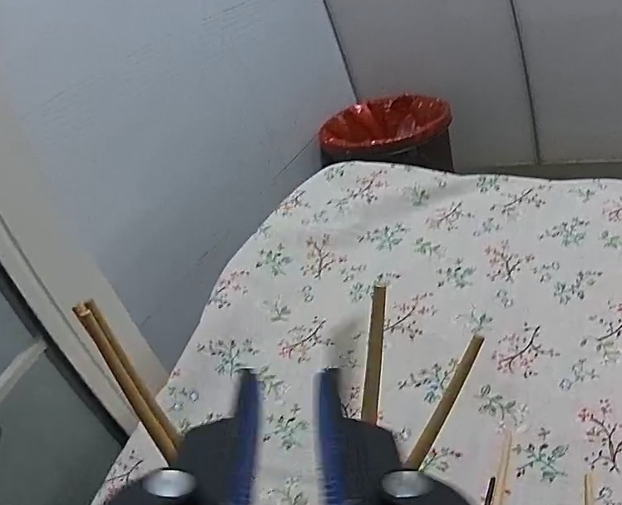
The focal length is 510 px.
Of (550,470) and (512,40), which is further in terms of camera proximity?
(512,40)

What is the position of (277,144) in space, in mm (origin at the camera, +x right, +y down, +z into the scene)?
(-59, -191, 895)

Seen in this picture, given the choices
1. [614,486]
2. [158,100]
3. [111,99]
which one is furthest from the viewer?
[158,100]

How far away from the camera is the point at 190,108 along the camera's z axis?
707 millimetres

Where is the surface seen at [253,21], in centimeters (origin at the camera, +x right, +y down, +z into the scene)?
(-9.8, -40.5, 83.2)

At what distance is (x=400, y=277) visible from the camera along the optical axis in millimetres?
515

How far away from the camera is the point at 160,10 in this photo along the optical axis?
64.8cm

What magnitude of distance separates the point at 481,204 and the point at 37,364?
1.594 ft

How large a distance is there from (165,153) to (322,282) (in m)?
0.294

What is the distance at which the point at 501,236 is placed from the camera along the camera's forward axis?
510 mm

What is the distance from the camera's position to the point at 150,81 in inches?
25.14

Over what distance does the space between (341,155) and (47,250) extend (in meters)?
0.639

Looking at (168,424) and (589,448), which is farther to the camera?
(589,448)

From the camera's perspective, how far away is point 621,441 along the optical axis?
28.9 cm

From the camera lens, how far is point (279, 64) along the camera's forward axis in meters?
0.901

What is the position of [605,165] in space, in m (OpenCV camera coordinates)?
(0.649, -0.193, 0.985)

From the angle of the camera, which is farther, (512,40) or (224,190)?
(512,40)

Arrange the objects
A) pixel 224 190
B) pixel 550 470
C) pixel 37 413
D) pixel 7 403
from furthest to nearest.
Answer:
pixel 224 190, pixel 37 413, pixel 7 403, pixel 550 470

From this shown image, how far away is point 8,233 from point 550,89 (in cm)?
100.0

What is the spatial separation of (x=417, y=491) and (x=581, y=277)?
422 mm

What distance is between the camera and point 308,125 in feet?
3.241

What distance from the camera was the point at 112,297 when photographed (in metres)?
0.444

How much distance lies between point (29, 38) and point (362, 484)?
0.581m
